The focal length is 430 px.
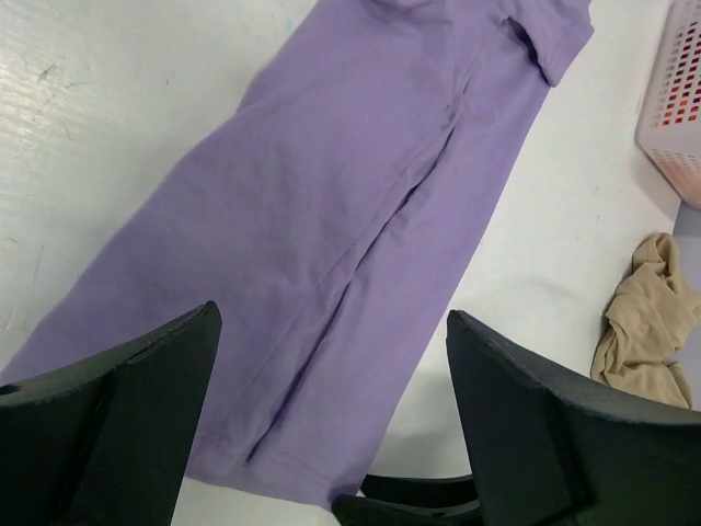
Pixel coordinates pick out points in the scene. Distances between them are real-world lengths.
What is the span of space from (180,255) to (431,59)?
22.6cm

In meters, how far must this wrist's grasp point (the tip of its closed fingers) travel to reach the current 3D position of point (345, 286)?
0.150

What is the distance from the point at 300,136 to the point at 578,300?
1.394ft

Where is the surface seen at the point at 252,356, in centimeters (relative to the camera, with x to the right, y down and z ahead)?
(-6.0, 5.7, 26.9)

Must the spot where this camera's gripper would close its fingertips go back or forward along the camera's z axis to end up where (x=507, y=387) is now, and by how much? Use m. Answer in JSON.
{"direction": "back", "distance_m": 0.057}

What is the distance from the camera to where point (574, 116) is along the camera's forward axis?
45.0 centimetres

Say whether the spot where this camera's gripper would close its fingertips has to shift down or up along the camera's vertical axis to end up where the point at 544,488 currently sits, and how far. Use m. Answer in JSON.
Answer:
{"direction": "down", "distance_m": 0.022}

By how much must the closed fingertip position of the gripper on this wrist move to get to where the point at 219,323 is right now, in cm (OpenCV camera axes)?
(-4.0, 0.3, 0.2)

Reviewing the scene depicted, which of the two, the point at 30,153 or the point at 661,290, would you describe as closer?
the point at 30,153

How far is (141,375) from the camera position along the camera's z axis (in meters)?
0.095

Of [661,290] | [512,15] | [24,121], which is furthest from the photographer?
[661,290]

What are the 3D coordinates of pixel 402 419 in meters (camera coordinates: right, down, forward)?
(0.046, 0.130, 0.364)

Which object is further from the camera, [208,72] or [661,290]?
[661,290]

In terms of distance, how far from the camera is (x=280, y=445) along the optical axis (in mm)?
293

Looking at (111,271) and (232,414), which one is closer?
(111,271)

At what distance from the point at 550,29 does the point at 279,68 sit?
0.264m

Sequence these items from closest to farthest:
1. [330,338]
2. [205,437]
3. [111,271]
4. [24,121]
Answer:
[24,121] < [111,271] < [205,437] < [330,338]

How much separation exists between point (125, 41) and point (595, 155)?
484 millimetres

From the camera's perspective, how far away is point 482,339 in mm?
113

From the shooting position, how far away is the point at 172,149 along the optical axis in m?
0.222

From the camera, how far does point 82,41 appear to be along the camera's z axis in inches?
7.55

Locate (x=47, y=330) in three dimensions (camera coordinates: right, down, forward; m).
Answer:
(-0.142, 0.030, 0.200)

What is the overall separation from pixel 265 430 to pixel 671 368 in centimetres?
68.0

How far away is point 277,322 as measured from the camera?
0.274 m

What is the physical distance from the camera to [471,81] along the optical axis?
341 mm

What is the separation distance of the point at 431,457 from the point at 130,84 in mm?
375

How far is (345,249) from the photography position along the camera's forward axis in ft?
0.960
